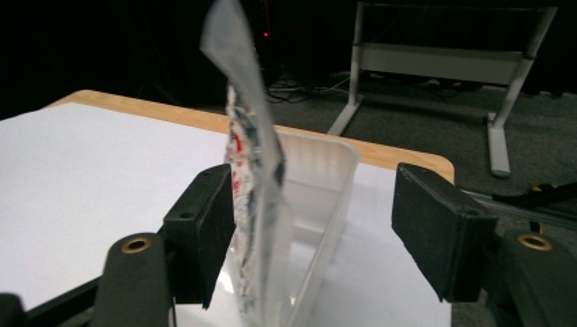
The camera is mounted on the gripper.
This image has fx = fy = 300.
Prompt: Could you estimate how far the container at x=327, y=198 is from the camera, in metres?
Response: 0.283m

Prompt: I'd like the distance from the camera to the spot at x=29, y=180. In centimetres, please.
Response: 41.4cm

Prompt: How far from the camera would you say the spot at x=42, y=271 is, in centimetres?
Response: 30.1cm

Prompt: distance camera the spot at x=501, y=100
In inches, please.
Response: 69.7in

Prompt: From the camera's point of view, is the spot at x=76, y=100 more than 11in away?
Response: yes

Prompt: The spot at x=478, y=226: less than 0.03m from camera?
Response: no

